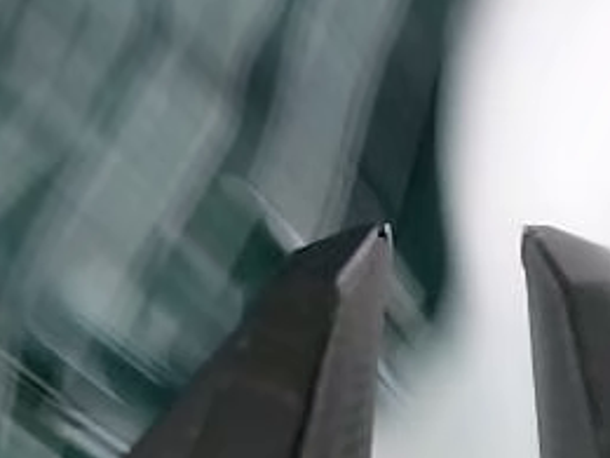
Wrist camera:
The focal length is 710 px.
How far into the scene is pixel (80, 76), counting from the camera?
About 0.190 metres
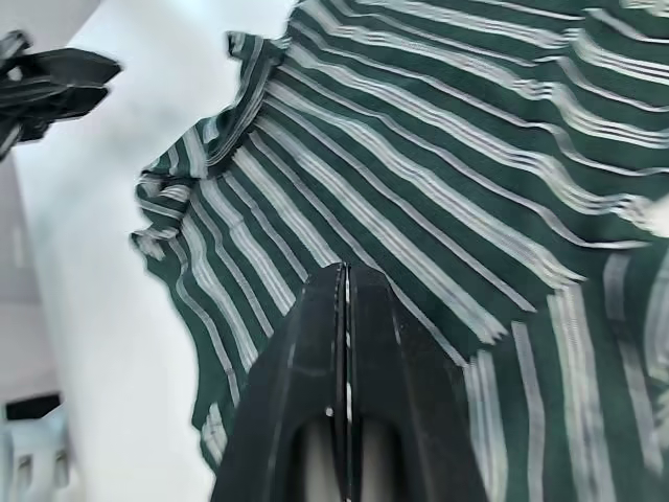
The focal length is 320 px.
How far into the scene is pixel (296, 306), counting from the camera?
About 0.071 metres
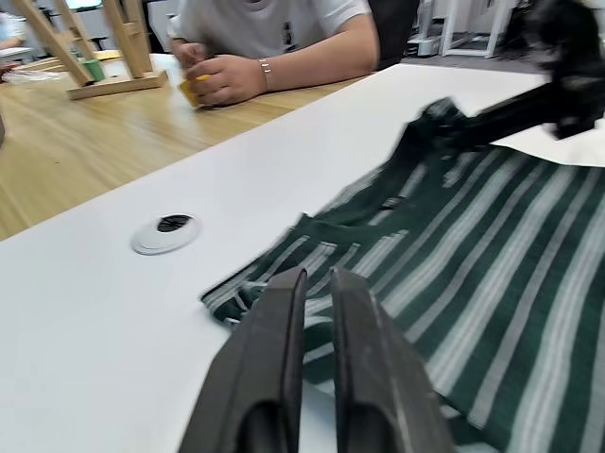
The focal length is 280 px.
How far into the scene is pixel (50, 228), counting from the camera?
About 0.284 metres
